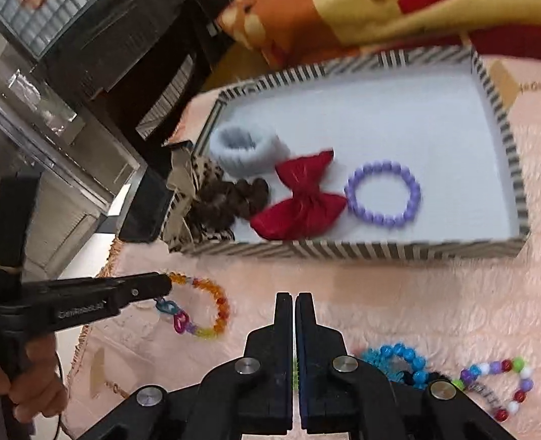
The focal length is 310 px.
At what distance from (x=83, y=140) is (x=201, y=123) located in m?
1.855

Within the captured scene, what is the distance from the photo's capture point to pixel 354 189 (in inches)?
10.65

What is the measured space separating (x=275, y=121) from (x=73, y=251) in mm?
2351

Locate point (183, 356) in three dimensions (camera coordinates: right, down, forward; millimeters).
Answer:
(-82, 126, 263)

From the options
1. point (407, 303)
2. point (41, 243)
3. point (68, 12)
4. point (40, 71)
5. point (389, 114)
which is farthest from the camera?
point (41, 243)

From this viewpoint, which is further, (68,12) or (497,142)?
(68,12)

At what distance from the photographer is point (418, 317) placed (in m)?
0.196

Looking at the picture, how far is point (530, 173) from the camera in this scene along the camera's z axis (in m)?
0.202

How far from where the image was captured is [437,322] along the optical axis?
188 millimetres

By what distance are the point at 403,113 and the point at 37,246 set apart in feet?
8.134

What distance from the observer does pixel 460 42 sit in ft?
0.918

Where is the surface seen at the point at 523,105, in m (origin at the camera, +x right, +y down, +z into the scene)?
(0.262, -0.121, 0.230)

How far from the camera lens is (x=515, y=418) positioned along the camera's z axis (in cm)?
12.5

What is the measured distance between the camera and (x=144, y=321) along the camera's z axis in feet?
1.003

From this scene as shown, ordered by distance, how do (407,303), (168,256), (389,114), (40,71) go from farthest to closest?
1. (40,71)
2. (168,256)
3. (389,114)
4. (407,303)

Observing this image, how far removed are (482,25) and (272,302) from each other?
0.378 metres

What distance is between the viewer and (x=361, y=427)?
0.061 meters

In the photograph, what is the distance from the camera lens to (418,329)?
0.629ft

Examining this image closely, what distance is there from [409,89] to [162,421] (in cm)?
35.4

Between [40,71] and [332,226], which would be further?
[40,71]

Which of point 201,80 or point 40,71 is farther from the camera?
point 40,71

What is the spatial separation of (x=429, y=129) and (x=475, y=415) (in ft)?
0.885

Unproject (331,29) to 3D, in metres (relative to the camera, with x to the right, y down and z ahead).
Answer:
(0.071, -0.233, 0.325)
